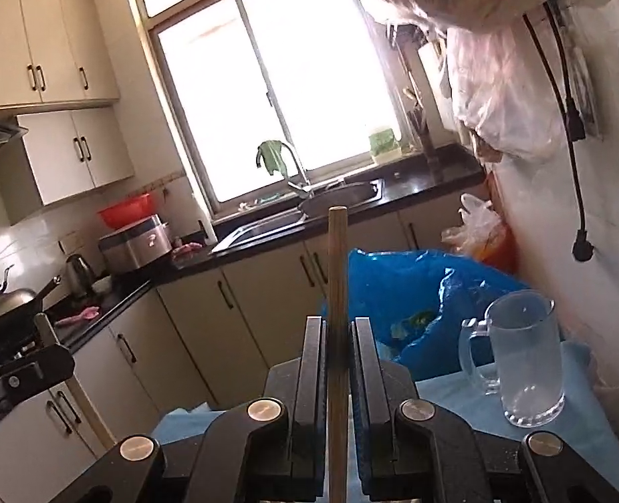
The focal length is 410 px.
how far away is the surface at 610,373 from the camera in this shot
0.56 m

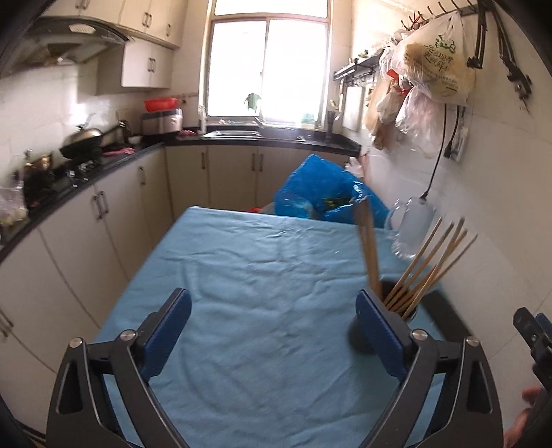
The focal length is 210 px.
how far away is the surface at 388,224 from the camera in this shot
0.50 m

